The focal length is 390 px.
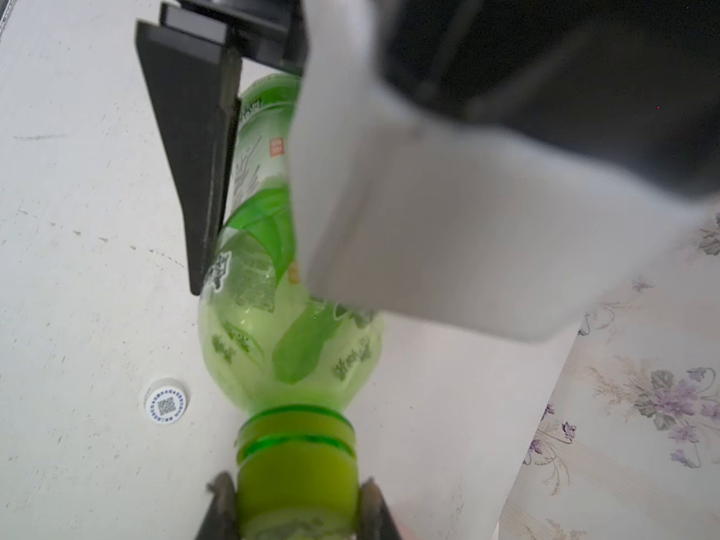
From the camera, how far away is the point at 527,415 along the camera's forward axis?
1.942 ft

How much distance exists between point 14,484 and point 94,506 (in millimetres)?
57

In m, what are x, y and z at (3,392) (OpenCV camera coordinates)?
(-0.232, 0.075, 0.216)

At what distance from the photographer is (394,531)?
78mm

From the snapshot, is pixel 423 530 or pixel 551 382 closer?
pixel 423 530

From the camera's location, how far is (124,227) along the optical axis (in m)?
0.245

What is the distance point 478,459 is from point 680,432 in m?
0.241

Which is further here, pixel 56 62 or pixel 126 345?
pixel 126 345

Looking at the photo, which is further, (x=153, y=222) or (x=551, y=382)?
(x=551, y=382)

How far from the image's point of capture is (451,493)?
52.1 centimetres

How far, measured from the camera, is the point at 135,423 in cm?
26.9

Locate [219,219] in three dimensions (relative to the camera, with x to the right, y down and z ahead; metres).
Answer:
(-0.043, -0.014, 0.114)

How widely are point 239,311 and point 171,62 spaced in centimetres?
5.7

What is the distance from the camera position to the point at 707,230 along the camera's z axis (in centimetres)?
59.6

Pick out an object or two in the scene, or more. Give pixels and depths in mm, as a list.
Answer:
- white cap [166,405]: 281 mm
- yellow-green cap [295,503]: 80 mm

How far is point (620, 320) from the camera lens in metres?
0.624

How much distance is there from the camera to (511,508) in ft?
2.094
